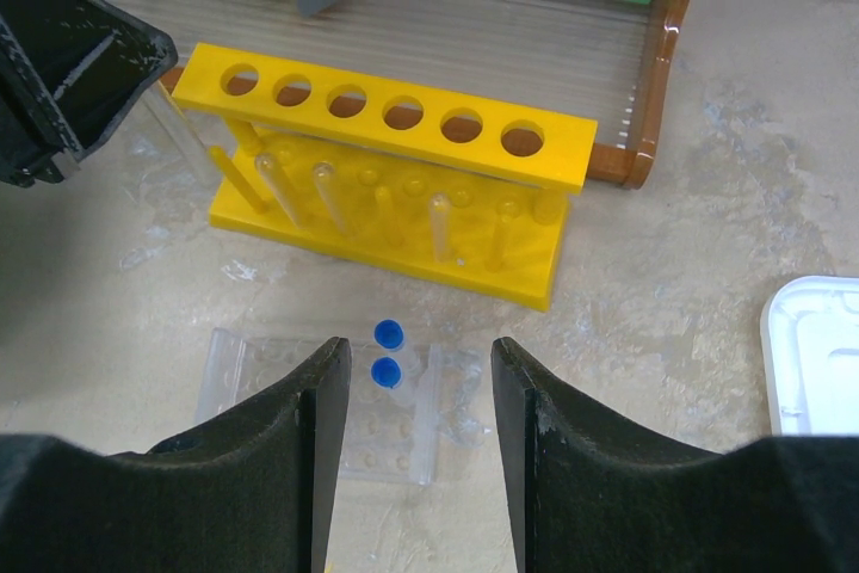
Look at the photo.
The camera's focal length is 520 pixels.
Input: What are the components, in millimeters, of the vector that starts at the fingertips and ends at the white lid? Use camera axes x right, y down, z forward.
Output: (244, 1, 149)
